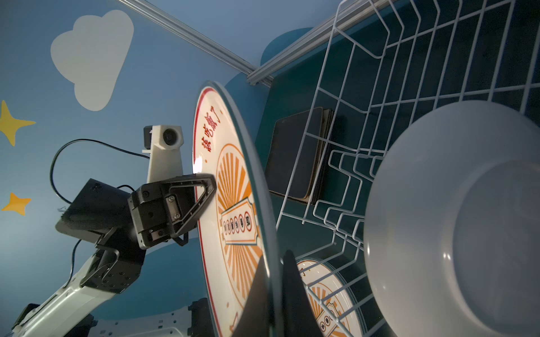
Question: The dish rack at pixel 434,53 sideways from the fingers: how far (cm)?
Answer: right: 24.4 centimetres

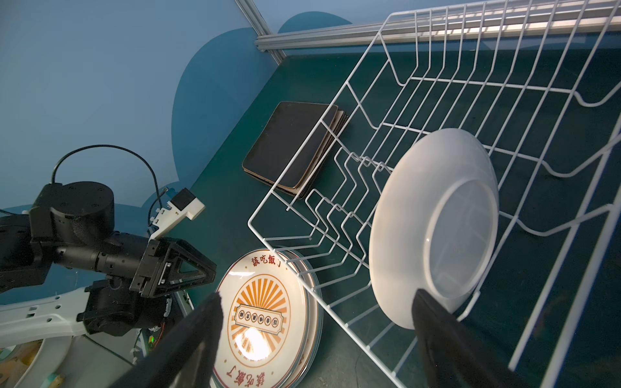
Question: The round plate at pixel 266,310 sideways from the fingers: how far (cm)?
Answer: left: 8.0 centimetres

